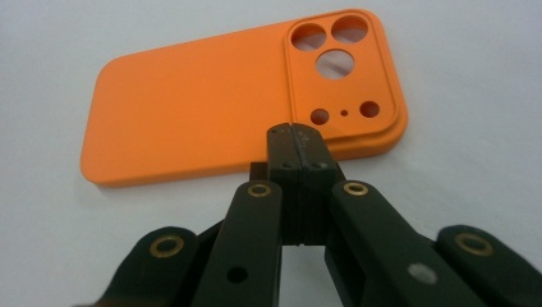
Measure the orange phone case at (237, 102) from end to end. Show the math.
True span ≈ 15.0 cm
Opposite edges: (87, 128), (396, 76)
Span in the image = √((396 − 87)² + (128 − 76)²) = 313 px
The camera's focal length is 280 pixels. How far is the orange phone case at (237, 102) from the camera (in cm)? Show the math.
Distance from the camera = focal length × true span ÷ span in the image = 280 × 15.0 ÷ 313 = 13.4 cm
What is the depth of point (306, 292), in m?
0.103
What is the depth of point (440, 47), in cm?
13.0
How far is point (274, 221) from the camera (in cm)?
6.2
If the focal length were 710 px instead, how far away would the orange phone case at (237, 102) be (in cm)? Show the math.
Distance from the camera = focal length × true span ÷ span in the image = 710 × 15.0 ÷ 313 = 34.0 cm
